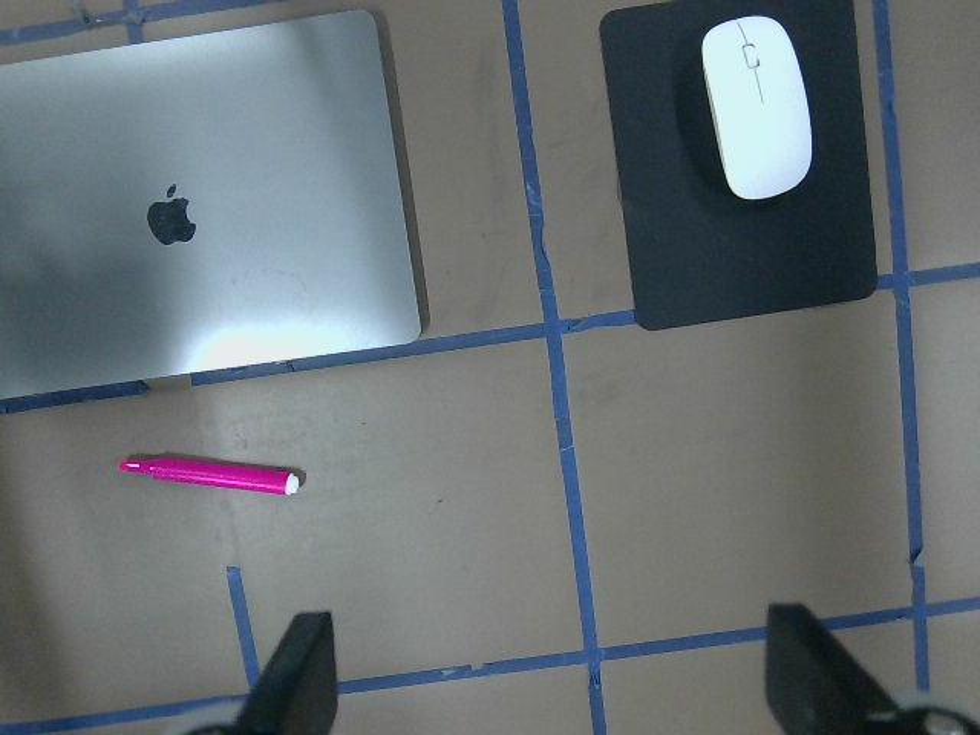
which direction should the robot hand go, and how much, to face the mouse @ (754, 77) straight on 5.9 inches right / 8.1 inches up
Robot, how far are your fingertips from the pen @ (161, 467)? about 16.2 inches
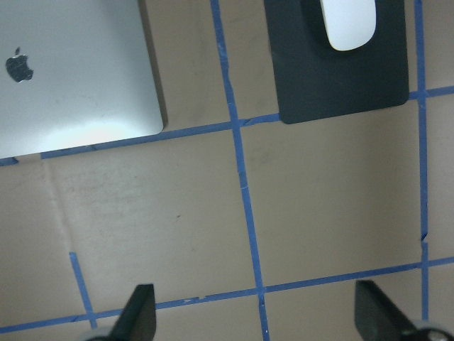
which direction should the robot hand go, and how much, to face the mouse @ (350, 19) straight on 4.9 inches right / 8.0 inches up
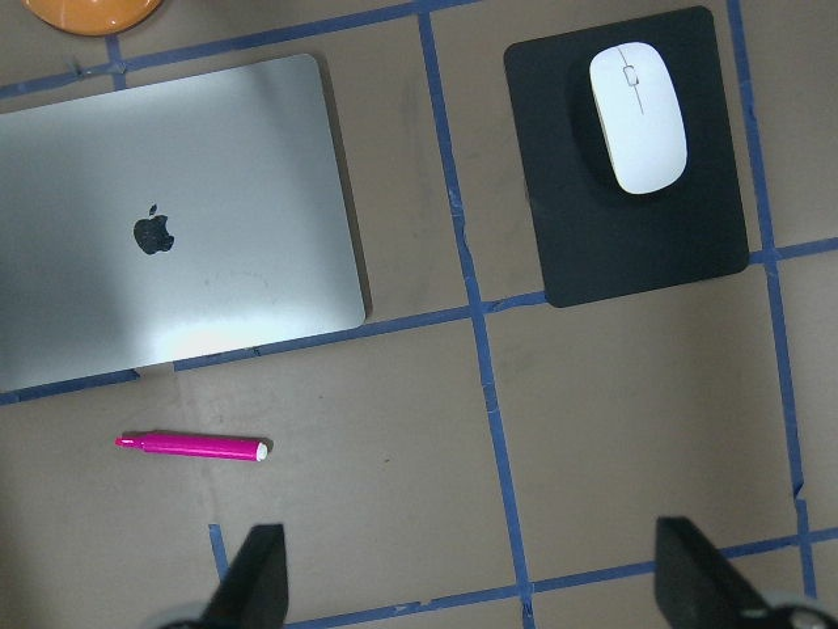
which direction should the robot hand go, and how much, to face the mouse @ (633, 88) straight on 5.7 inches right / 7.6 inches up
